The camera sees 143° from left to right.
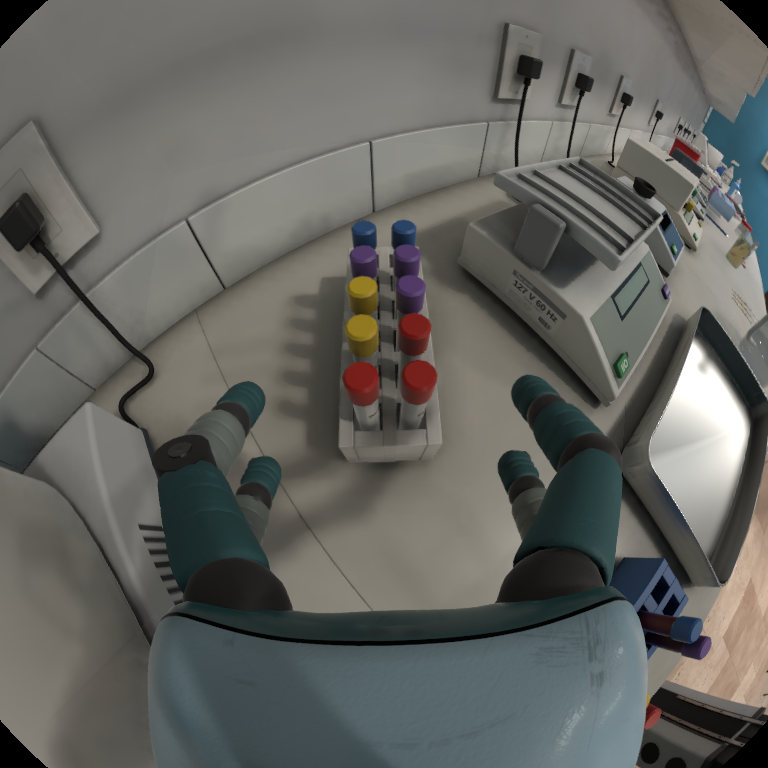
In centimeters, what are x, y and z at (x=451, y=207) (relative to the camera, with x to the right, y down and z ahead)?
(8.8, -23.0, 35.0)

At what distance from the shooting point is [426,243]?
0.316 metres

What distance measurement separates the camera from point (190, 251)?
9.06 inches

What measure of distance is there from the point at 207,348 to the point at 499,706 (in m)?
0.313

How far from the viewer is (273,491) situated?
119 mm

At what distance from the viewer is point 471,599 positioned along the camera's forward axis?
0.173m

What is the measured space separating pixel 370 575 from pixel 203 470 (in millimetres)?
168

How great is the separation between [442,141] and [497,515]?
41.2 centimetres

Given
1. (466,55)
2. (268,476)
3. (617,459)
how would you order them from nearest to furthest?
1. (617,459)
2. (268,476)
3. (466,55)

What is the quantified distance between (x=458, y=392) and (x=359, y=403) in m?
0.123

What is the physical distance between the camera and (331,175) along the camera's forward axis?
10.37 inches

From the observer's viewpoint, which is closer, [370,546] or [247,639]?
[247,639]

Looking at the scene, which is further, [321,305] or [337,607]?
[321,305]

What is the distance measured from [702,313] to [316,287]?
506 millimetres

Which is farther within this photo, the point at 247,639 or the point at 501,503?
the point at 501,503

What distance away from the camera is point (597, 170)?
0.237 meters

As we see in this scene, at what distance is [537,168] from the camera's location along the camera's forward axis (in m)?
0.222

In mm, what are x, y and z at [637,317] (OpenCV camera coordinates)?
(250, -66, 226)

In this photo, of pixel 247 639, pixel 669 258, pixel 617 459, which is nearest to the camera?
pixel 247 639

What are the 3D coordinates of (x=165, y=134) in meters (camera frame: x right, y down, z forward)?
(-0.166, -0.190, 0.136)

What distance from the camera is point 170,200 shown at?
0.183 m

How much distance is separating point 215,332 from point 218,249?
83 mm

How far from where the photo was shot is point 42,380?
17.7 cm
